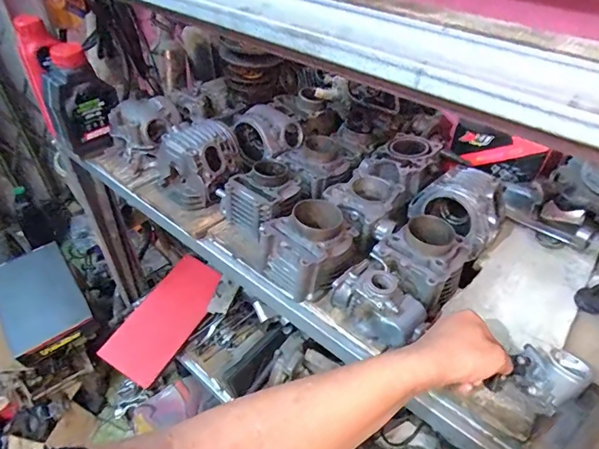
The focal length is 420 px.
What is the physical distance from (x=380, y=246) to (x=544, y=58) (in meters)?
0.350

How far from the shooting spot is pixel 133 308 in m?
1.161

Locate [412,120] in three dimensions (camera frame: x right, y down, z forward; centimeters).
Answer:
(21.9, -20.2, 80.7)

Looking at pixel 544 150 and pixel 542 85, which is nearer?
pixel 542 85

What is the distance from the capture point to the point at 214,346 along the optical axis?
3.651 feet

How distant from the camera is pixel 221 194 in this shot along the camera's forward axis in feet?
2.141

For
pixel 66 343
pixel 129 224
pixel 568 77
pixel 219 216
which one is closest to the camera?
pixel 568 77

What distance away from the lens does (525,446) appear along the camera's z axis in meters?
0.434

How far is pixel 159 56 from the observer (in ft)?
3.584

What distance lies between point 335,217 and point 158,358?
2.775ft

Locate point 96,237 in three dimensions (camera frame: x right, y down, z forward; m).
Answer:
(-0.948, 0.062, 1.937)

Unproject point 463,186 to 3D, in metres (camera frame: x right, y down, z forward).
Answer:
(0.252, -0.059, 0.637)

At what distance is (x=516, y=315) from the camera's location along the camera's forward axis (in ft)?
1.848

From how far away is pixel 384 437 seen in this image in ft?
3.255

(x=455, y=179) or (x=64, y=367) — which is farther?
(x=64, y=367)

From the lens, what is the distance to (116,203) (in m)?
1.077

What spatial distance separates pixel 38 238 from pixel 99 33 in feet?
4.997

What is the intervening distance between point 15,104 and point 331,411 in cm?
223.0

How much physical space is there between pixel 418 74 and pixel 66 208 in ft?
7.382

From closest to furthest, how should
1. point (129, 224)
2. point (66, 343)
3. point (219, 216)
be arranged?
point (219, 216)
point (129, 224)
point (66, 343)

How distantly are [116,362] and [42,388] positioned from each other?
0.431 metres

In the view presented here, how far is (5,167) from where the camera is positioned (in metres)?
2.110

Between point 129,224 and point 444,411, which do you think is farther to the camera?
point 129,224
